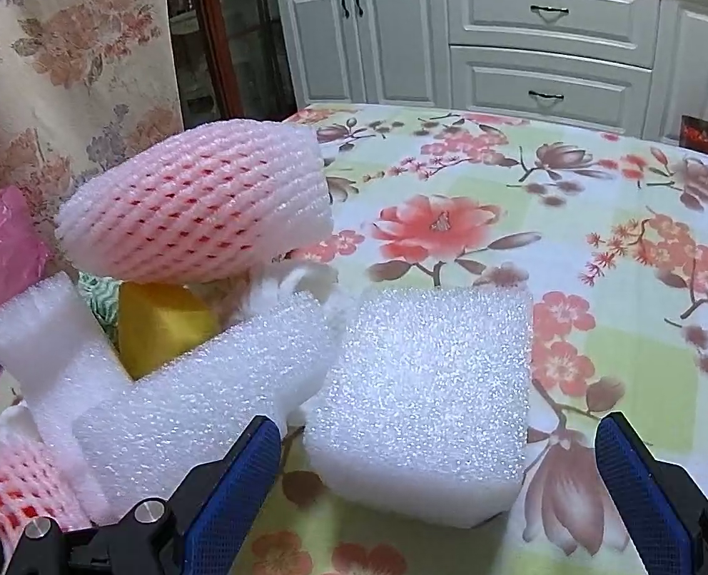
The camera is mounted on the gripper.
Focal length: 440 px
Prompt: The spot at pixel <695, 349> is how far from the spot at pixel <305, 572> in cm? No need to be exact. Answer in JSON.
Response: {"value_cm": 19}

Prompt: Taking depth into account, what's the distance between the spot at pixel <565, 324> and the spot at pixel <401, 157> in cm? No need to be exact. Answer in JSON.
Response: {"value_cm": 21}

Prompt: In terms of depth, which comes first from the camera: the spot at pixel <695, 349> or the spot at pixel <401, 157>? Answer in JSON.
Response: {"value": "spot at pixel <695, 349>"}

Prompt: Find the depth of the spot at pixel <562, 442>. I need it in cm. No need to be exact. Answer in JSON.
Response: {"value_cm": 14}

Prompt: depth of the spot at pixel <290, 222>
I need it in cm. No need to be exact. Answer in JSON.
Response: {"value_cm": 18}

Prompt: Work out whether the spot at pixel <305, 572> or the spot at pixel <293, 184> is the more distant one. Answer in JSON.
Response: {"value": "spot at pixel <293, 184>"}

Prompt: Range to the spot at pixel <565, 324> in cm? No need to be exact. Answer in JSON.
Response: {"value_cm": 19}

